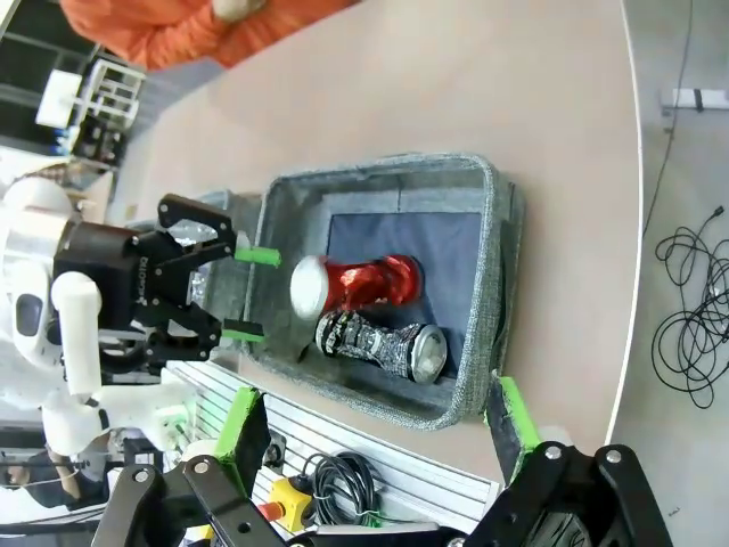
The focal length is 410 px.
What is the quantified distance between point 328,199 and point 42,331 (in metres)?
0.36

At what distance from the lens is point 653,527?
0.205ft

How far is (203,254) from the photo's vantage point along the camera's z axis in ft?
1.00

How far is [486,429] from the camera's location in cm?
35.6

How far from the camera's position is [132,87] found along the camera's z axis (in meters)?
4.28

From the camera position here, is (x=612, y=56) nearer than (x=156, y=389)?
Yes

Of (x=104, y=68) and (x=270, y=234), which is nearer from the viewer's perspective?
(x=270, y=234)

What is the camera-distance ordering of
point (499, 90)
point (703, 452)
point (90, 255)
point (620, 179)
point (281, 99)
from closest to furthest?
point (90, 255) → point (620, 179) → point (499, 90) → point (281, 99) → point (703, 452)

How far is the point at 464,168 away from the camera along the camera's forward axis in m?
0.32

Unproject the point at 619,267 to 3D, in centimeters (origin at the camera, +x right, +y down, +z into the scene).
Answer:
(21.0, -1.2, 29.8)

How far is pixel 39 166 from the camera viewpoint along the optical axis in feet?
13.06

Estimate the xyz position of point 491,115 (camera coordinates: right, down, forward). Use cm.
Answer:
(13.1, -17.1, 39.1)

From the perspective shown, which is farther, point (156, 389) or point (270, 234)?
point (156, 389)

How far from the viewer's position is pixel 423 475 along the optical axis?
548 millimetres

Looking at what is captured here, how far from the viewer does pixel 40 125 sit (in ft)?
12.80

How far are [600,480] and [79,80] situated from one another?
582.2 cm

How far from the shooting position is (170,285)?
0.31 meters

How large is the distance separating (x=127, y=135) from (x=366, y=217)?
17.232ft

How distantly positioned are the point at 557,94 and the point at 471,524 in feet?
1.74

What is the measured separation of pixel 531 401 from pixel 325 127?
442mm

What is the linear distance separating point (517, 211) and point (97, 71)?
217.53 inches

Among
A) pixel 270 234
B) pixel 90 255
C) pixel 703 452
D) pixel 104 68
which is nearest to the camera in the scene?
pixel 90 255

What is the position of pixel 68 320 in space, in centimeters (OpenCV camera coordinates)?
(-17.9, 2.4, 20.7)
